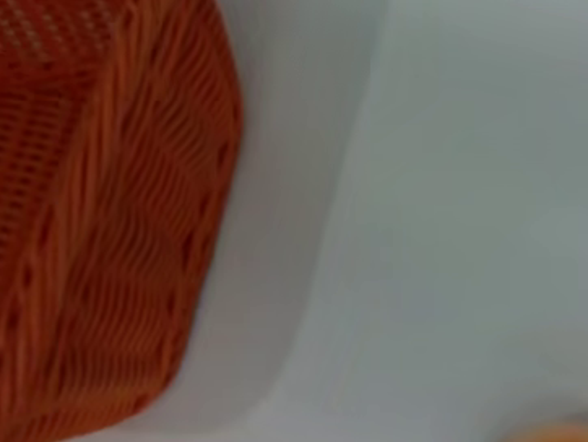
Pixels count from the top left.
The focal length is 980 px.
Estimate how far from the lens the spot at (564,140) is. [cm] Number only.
33.7
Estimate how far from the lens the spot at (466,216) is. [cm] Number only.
34.3
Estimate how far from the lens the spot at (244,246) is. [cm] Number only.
38.3
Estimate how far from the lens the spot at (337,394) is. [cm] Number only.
34.4
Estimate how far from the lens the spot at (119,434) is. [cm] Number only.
38.0
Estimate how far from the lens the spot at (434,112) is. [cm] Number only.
36.4
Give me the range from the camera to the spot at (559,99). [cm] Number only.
34.3
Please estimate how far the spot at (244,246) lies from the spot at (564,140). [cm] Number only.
12.8
